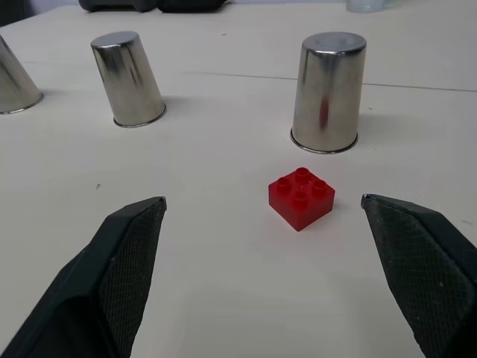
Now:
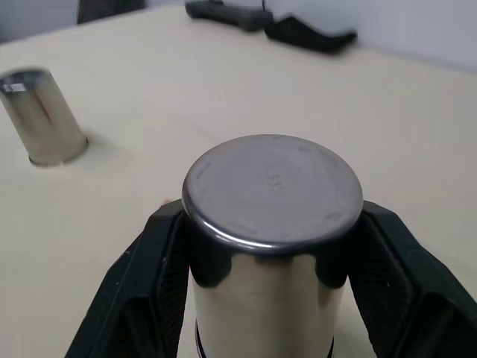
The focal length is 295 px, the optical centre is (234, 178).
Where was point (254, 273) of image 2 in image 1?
moved
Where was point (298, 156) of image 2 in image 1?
moved
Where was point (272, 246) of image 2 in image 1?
moved
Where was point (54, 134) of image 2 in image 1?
[12, 84]
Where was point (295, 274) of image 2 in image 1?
on the gripper
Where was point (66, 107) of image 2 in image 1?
[16, 62]
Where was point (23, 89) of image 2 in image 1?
out of view
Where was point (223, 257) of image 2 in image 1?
on the gripper
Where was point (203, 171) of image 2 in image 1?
moved
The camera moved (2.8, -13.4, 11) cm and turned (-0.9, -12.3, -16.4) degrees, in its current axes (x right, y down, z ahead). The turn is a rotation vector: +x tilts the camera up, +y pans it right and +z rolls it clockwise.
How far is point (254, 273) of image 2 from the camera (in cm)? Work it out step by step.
In image 1: it moved, so can't triangulate
Depth by eye ≈ 6.7 cm
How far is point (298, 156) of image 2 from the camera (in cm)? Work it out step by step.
In image 1: it moved, so can't triangulate
Depth by eye ≈ 9.0 cm
